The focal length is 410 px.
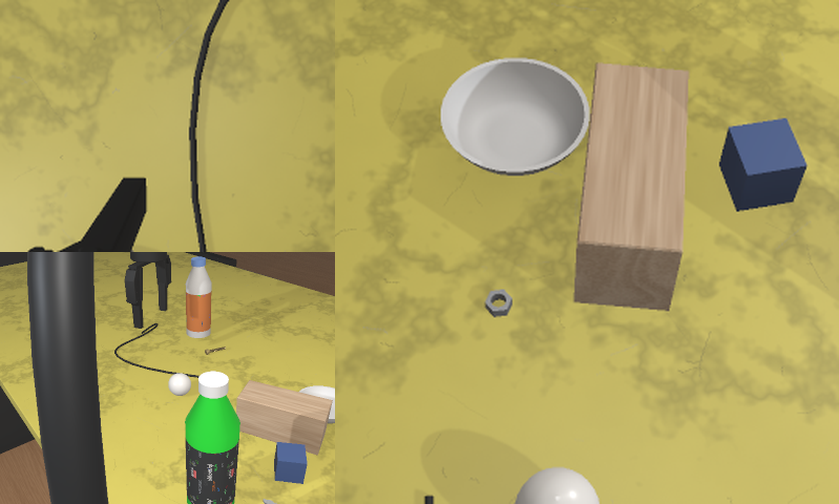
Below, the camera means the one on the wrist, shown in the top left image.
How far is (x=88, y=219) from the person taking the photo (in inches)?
11.87

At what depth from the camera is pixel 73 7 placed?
10.02 inches

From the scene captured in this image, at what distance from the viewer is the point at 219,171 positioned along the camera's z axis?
27.1cm

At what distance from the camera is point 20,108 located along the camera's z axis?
0.284 meters
